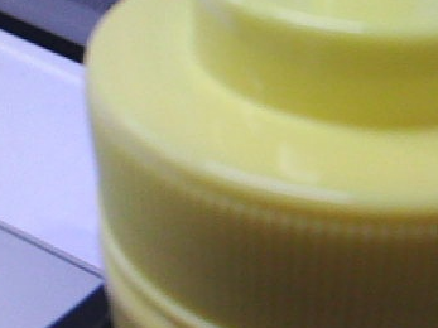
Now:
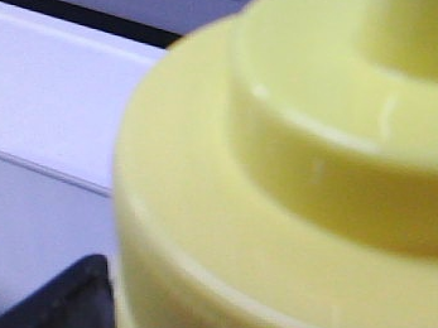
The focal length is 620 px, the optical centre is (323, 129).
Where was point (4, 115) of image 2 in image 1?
[53, 184]
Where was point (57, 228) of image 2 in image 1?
out of view
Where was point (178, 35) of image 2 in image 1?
hidden
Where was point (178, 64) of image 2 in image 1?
moved
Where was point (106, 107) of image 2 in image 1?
hidden
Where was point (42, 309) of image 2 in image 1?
on the gripper
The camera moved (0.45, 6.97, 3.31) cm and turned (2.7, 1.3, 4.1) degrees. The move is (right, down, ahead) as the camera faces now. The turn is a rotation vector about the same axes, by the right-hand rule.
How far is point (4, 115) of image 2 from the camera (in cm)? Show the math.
Match in image 1: (53, 184)
Lens distortion: small
With the camera's turn undone = (53, 184) rotated by (-2.7, -1.3, -4.1) degrees = (40, 234)
Disparity in y = 234 − 115 = 119 px
Pixels from centre = 234 − 129 = 105 px
Depth = (focal length × move down − pixels from centre × move ahead) / disparity = (620 × 6.97 − 105 × 3.31) / 119 = (4321.4 − 347.55) / 119 = 3973.85 / 119 = 33.4 cm
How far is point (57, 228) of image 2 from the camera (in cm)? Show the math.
Match in image 1: out of view, so can't triangulate
Estimated depth ≈ 22.4 cm
